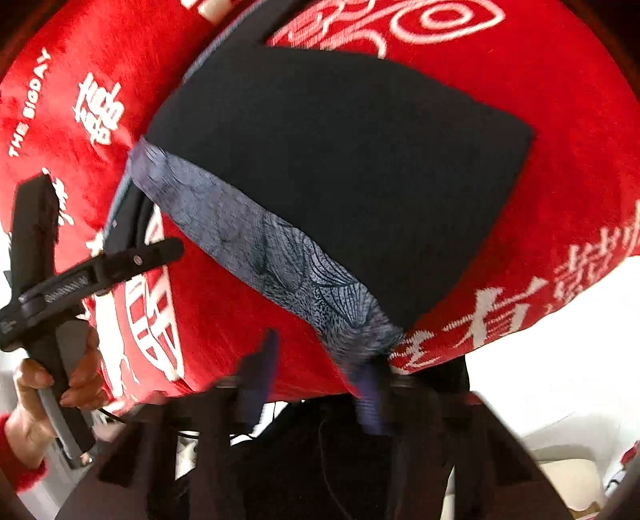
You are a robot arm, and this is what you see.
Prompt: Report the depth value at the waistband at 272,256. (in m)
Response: The waistband at 272,256 sits about 0.130 m away.

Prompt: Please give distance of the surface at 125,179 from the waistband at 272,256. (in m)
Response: That's roughly 0.478 m.

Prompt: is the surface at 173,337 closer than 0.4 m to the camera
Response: Yes

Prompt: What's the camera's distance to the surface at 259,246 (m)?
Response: 0.135 m, roughly.

